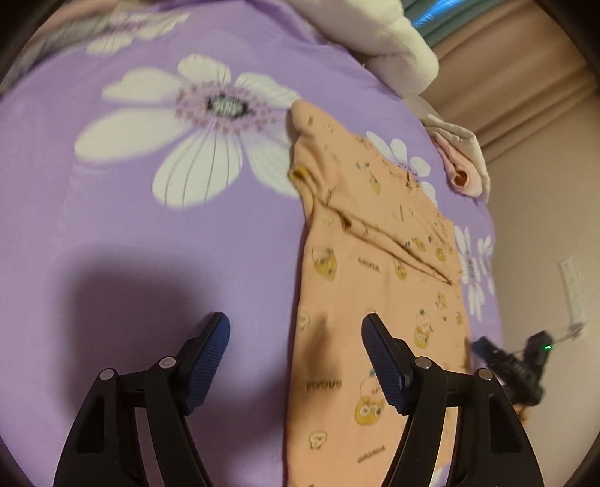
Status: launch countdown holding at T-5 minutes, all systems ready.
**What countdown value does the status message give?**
The countdown is at T-5 minutes.

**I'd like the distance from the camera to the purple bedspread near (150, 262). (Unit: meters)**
0.105 m

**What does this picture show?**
A robot gripper is held over a bed with a purple floral cover, where a peach garment with a cartoon print is laid out.

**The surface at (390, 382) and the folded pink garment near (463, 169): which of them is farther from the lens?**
the folded pink garment near (463, 169)

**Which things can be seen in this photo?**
A purple floral bedspread, a peach printed garment, some bundled pale fabric, curtains, a wall with a power strip, and black gripper fingers.

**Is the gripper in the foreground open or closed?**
Open

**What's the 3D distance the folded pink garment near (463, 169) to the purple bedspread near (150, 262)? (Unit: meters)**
0.664 m

